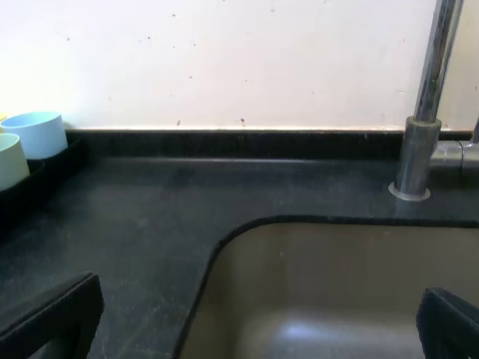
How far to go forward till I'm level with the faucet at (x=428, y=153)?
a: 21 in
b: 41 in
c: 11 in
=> c
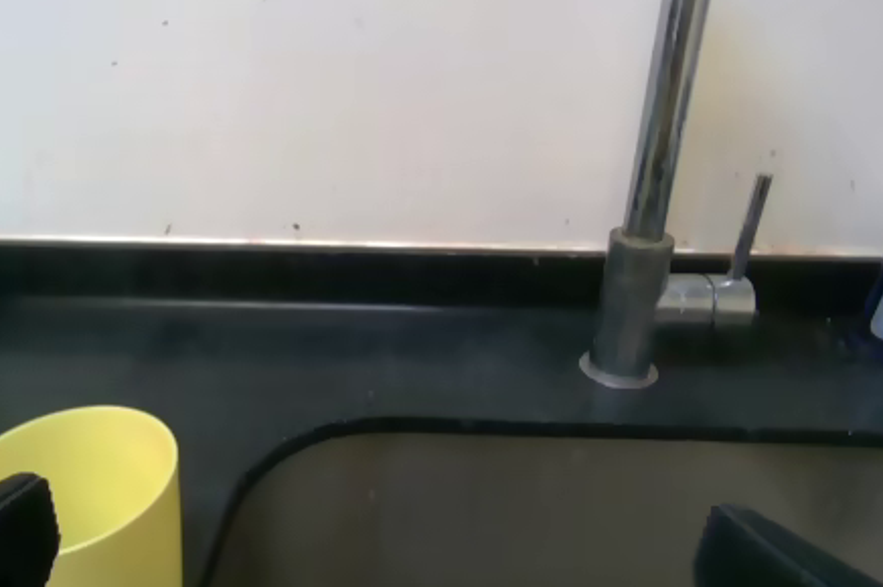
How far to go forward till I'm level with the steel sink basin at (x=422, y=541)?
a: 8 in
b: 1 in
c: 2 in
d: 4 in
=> a
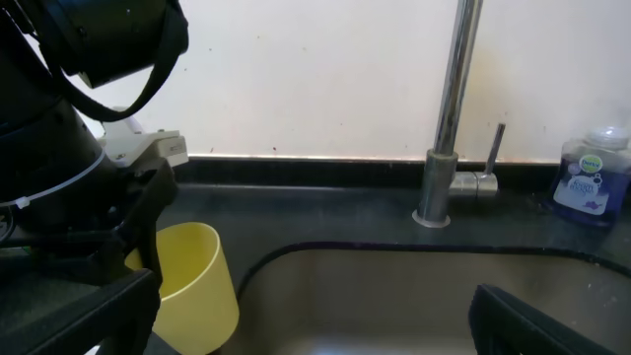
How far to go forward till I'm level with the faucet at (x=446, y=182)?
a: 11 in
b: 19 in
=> a
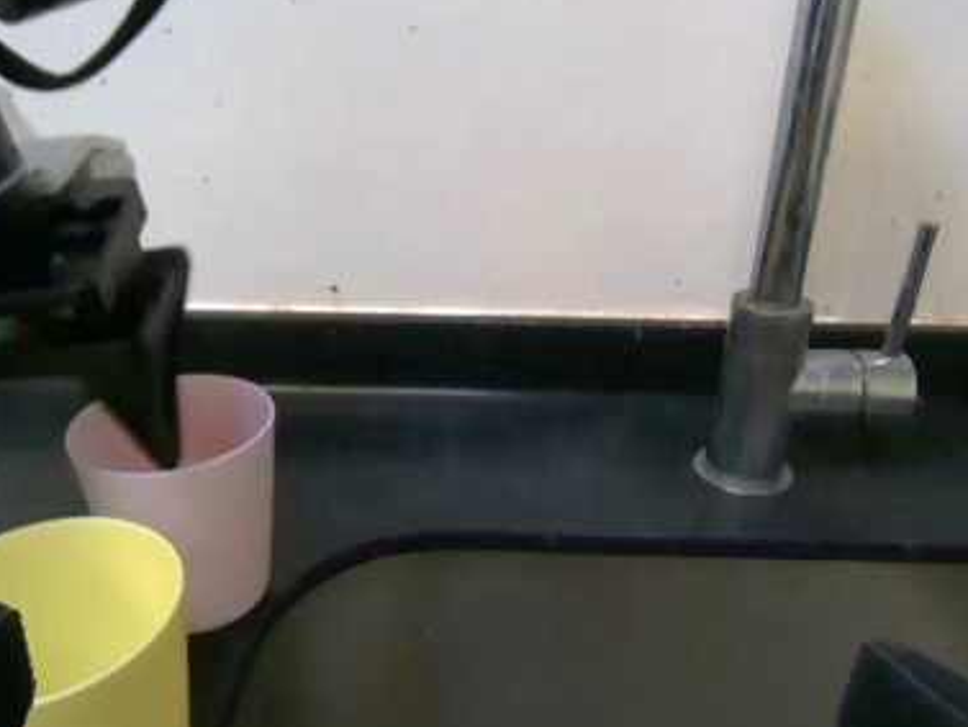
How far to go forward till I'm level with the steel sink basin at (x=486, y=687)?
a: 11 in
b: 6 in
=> b
